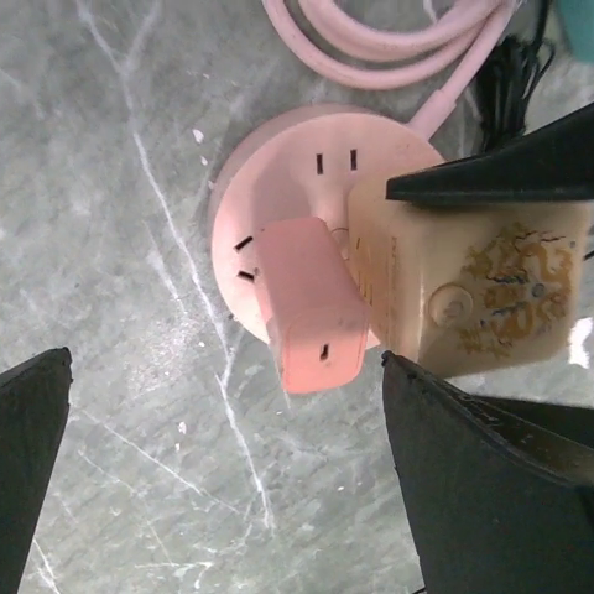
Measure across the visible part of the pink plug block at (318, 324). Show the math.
Physical size ≈ 5.8 cm
Endpoints: (288, 220), (336, 386)
Size in the image = √((336 - 288)² + (386 - 220)²) = 173 px
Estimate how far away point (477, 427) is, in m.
0.092
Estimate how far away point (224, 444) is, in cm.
28.3
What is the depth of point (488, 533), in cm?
8.5
